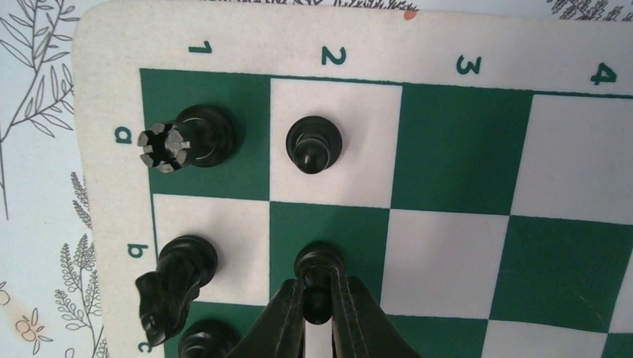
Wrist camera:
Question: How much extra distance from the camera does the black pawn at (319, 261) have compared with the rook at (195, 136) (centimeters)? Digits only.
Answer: 2.2

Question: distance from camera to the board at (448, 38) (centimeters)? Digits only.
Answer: 8.7

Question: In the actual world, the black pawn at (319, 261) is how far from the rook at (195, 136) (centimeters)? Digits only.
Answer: 5.1

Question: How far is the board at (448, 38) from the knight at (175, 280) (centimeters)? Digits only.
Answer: 10.0

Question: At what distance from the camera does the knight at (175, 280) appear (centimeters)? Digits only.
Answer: 8.8

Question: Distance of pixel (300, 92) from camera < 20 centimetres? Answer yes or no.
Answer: Yes

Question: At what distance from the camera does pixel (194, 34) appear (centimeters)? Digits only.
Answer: 8.9

